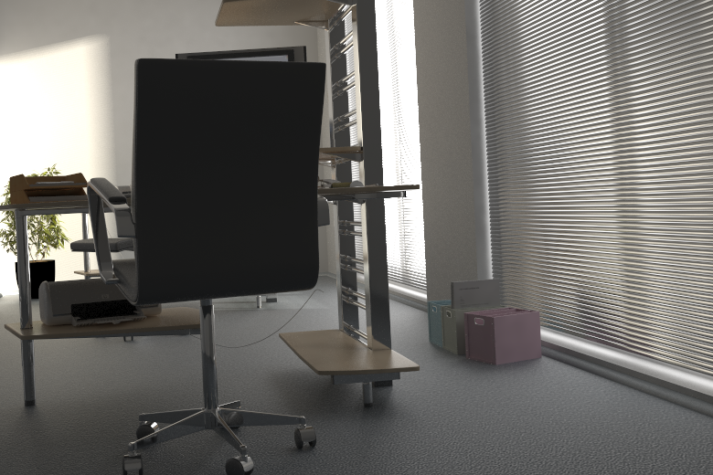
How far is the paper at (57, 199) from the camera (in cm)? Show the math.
Edges: (28, 199), (87, 198)
Real size ≈ 22.4 cm
Size in the image = √((87 - 28)² + (199 - 198)²) = 59 px
Focal length ≈ 810 px
Depth = focal length · real size / size in the image = 810 · 22.4 / 59 = 307.5 cm
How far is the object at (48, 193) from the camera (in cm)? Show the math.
Edges: (9, 192), (85, 192)
Real size ≈ 28.9 cm
Size in the image = 85 - 9 = 76 px
Depth = focal length · real size / size in the image = 810 · 28.9 / 76 = 308.0 cm
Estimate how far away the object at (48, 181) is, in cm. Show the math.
Edges: (10, 183), (86, 180)
Real size ≈ 29.3 cm
Size in the image = √((86 - 10)² + (183 - 180)²) = 76 px
Depth = focal length · real size / size in the image = 810 · 29.3 / 76 = 312.3 cm
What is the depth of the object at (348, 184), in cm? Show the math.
Edges: (330, 184), (363, 184)
Real size ≈ 11.8 cm
Size in the image = 363 - 330 = 33 px
Depth = focal length · real size / size in the image = 810 · 11.8 / 33 = 289.6 cm
